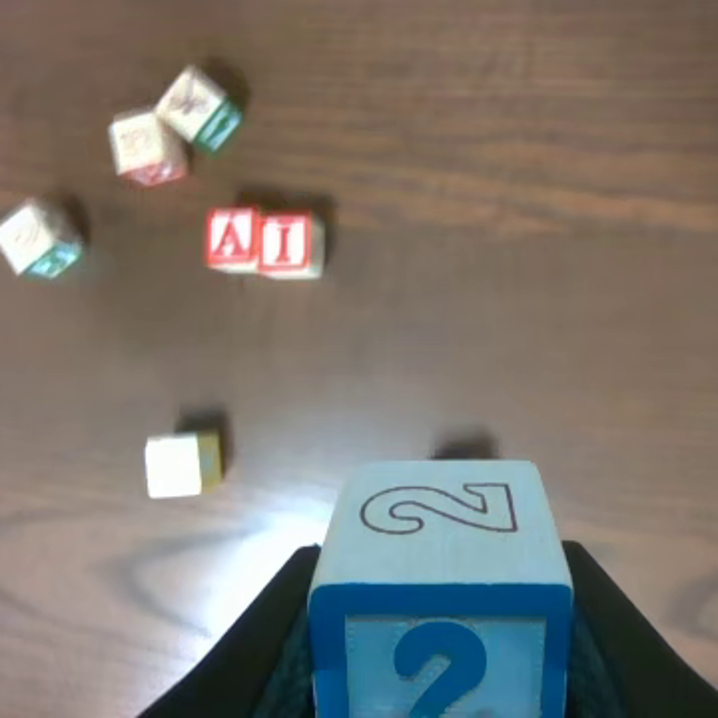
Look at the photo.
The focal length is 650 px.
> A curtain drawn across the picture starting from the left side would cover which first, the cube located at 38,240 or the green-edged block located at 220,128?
the cube
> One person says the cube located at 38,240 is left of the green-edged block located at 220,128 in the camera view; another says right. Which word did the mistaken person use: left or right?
right
